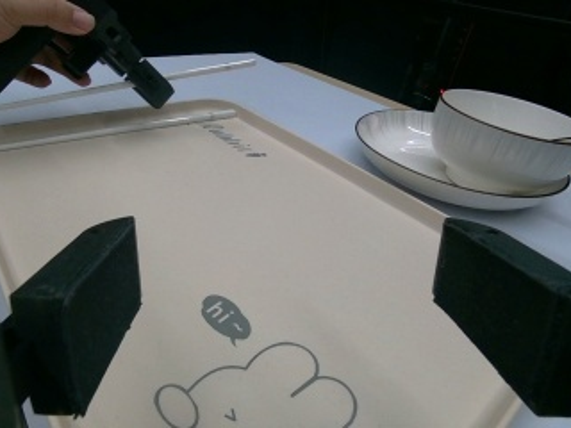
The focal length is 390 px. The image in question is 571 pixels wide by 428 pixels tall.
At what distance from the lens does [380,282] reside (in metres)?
0.237

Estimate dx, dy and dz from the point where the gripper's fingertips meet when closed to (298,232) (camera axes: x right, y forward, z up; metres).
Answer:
(0.009, 0.155, -0.006)

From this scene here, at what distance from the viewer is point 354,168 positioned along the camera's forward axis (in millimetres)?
337

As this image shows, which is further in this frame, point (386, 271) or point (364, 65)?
point (364, 65)

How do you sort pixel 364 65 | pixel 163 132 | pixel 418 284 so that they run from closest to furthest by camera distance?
1. pixel 418 284
2. pixel 163 132
3. pixel 364 65

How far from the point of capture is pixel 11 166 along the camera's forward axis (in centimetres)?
28.4

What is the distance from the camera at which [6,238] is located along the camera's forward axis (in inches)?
8.61

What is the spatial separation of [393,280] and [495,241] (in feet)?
0.509

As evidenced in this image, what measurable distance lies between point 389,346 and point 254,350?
6.9 cm

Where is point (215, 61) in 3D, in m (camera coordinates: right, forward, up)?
(-0.123, 0.664, 0.265)

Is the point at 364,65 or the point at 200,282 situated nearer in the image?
the point at 200,282

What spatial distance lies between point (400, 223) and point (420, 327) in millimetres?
100

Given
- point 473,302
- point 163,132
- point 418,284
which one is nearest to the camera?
point 473,302

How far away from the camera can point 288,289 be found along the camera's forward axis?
220 millimetres

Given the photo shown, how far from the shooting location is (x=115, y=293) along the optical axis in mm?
78

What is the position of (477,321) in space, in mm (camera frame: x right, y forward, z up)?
(44, 92, -25)

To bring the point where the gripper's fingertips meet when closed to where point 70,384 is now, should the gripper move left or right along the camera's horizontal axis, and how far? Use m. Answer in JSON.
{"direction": "left", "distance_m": 0.036}

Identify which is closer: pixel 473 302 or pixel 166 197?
pixel 473 302

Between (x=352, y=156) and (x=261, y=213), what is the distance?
6.11 inches

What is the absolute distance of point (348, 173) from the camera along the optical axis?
13.35 inches

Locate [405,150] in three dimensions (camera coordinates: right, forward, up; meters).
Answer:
(0.124, 0.413, 0.066)

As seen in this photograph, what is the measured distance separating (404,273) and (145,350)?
0.159 meters

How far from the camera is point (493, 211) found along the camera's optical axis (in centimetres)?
33.6

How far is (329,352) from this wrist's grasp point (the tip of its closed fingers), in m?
0.100

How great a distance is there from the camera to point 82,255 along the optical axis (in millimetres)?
72

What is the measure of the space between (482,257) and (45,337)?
3.47 inches

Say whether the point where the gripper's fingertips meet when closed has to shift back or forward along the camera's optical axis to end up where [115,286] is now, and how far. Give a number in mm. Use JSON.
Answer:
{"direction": "back", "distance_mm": 35}
